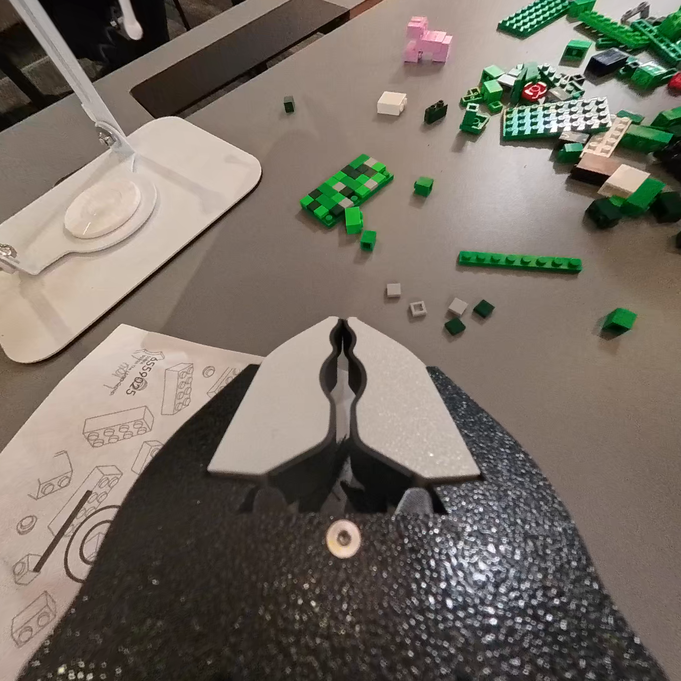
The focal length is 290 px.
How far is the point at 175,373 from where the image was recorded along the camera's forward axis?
0.549 feet

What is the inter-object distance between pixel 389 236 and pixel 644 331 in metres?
0.144

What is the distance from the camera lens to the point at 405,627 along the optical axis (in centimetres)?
4.0

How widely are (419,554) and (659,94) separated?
1.133ft

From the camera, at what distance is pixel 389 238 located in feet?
0.623

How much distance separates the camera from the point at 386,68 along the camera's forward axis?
0.271 metres

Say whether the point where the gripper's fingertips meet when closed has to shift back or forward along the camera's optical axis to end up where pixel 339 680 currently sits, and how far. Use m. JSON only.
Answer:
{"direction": "back", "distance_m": 0.107}

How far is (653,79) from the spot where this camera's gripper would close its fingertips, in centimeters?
29.3

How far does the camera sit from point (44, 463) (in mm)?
136

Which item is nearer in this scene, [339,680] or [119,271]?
[339,680]

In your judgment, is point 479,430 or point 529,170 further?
point 529,170

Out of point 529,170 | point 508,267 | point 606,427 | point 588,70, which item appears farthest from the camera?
point 588,70

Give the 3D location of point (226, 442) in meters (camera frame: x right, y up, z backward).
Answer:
(-0.028, -0.025, -0.070)

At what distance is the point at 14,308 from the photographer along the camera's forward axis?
20.6 centimetres

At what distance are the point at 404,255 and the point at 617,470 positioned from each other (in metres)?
0.148

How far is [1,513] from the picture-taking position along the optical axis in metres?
0.126

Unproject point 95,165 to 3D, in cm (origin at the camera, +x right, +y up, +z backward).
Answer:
(-22.5, 16.0, -26.2)

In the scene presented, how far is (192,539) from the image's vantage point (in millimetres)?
49

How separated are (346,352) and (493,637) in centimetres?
9.6

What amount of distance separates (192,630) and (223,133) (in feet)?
1.105

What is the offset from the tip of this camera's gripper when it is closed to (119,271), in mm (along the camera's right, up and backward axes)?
(-161, 41, -64)

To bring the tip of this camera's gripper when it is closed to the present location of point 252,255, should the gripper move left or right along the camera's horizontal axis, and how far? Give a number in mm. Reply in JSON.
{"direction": "left", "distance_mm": 62}

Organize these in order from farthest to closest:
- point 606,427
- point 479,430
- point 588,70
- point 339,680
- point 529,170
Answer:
point 588,70
point 529,170
point 606,427
point 479,430
point 339,680

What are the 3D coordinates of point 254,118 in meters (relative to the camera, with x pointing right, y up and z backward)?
(-0.081, 0.209, -0.269)

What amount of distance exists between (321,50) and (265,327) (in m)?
0.325

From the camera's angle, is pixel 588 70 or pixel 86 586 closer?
pixel 86 586

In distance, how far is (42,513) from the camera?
129 mm
